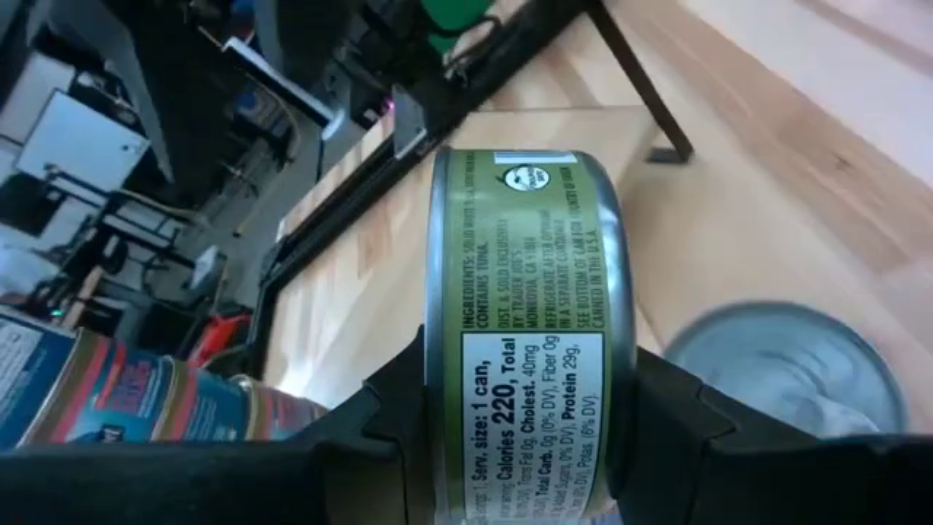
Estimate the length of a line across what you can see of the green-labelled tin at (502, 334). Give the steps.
Physical span ≈ 3.6 cm
Opposite edges: (426, 334), (633, 334)
Span in pixels = 633 − 426 = 207 px
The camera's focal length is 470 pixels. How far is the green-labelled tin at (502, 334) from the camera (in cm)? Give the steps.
Distance from the camera = focal length × physical span ÷ span in pixels = 470 × 3.6 ÷ 207 = 8.2 cm
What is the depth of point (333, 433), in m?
0.059
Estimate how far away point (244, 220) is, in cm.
421.1
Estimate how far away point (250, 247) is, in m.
3.728
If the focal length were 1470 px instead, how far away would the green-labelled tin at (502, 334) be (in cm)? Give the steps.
Distance from the camera = focal length × physical span ÷ span in pixels = 1470 × 3.6 ÷ 207 = 25.6 cm
